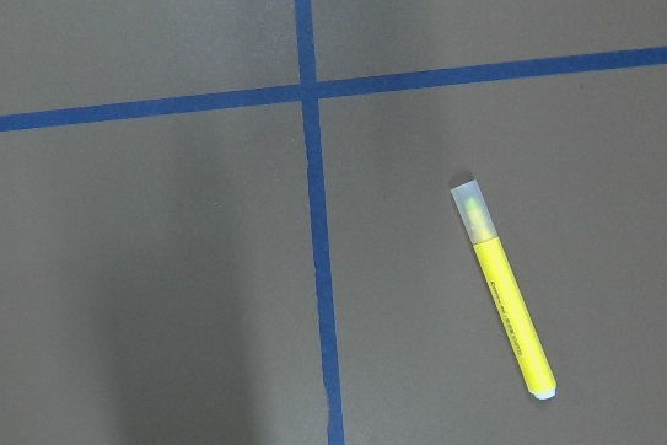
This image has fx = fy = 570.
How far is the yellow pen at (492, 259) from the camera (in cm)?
33.2
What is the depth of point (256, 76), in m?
0.349
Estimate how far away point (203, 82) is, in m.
0.351
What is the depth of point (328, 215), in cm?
34.8
